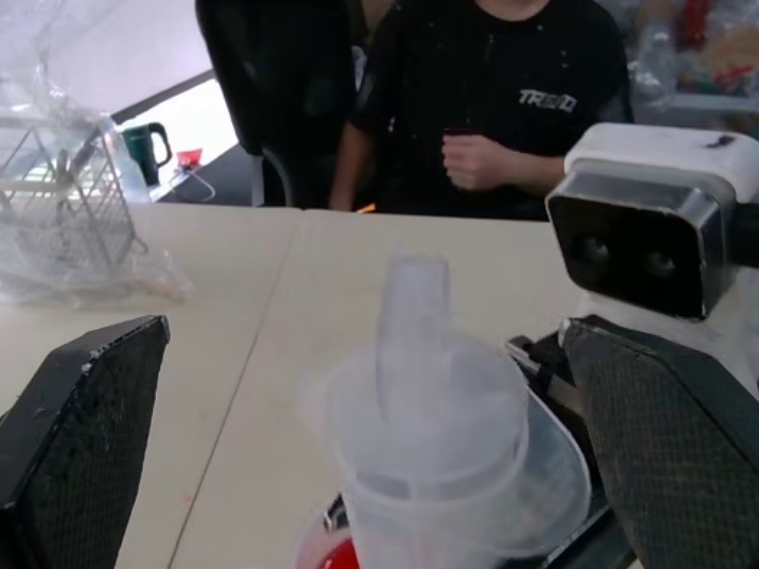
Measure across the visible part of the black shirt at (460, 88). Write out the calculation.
Physical span ≈ 45.6 cm
Opposite edges: (362, 85), (626, 95)
Span in pixels = √((626 - 362)² + (95 - 85)²) = 264 px
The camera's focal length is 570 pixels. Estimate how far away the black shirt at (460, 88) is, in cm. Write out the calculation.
Depth = focal length · physical span / span in pixels = 570 · 45.6 / 264 = 98.5 cm
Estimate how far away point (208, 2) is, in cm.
102.2
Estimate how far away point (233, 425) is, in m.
0.382
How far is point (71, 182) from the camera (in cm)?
42.9
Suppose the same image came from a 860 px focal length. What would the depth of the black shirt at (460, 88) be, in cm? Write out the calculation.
Depth = focal length · physical span / span in pixels = 860 · 45.6 / 264 = 148.5 cm
